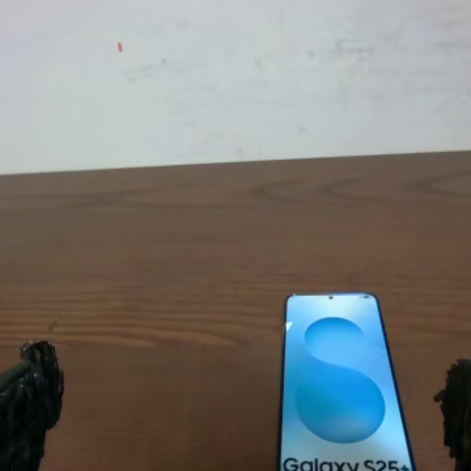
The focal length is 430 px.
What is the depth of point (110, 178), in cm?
60.2
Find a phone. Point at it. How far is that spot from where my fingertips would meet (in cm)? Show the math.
Where the fingertips would meet: at (247, 386), depth ≈ 9.5 cm
Phone: at (343, 423), depth ≈ 25.3 cm
Ahead = object depth - fingertip depth = 25.3 - 9.5 = 15.8 cm
Right of the fingertips ≈ 5.5 cm
Down from the fingertips ≈ 7.8 cm
Total distance = √(ahead² + right² + down²) = √(15.8² + 5.5² + 7.8²) = 18.5 cm
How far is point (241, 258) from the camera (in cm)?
41.7
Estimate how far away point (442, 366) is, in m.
0.292
